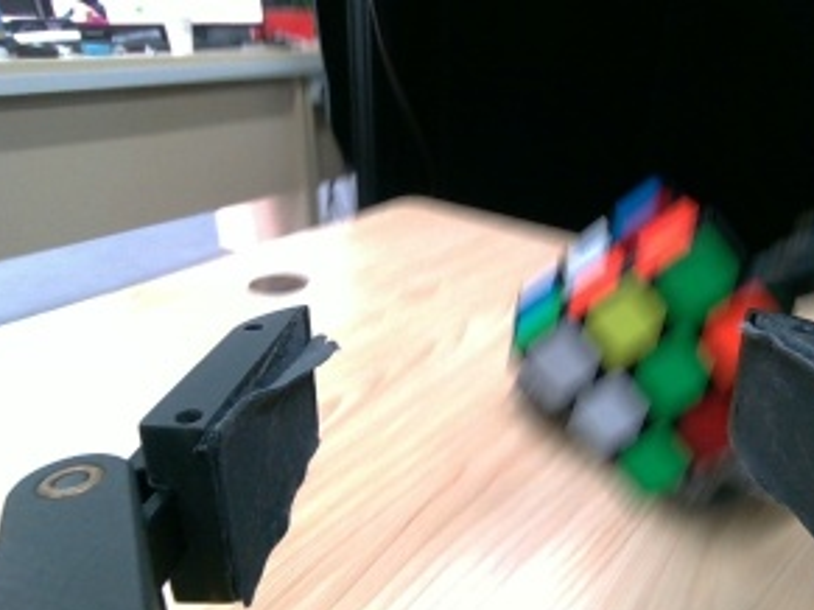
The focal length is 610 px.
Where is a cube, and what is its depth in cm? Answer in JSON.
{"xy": [633, 337], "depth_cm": 27.5}
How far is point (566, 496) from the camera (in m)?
0.29
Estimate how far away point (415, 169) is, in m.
1.56
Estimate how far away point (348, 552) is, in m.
0.25
